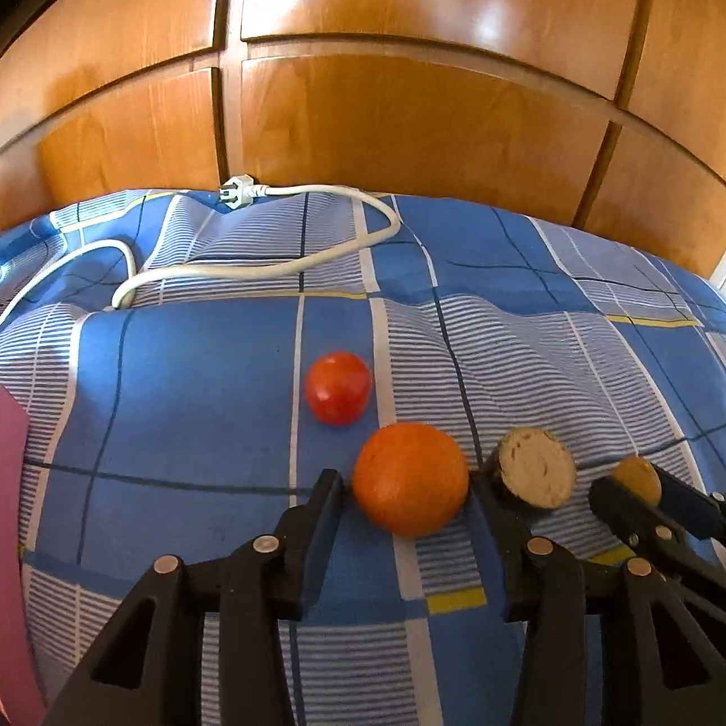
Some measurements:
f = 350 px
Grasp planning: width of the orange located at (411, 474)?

37 millimetres or so.

